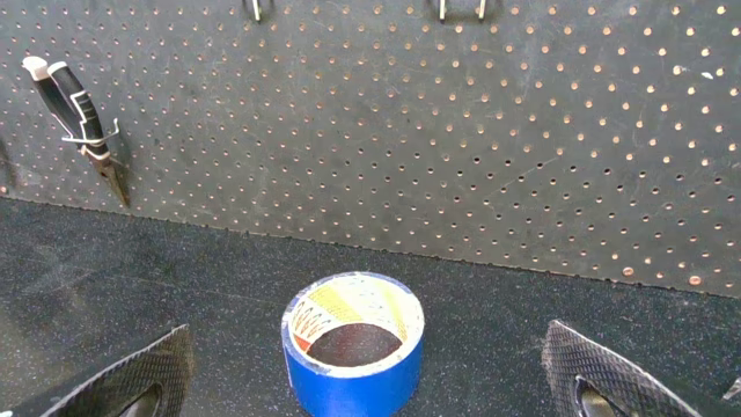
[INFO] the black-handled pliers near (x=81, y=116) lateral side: left
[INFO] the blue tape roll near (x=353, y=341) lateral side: left
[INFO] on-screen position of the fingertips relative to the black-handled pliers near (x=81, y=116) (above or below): below
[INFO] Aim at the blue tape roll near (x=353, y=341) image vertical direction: down
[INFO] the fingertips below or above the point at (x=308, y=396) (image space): above
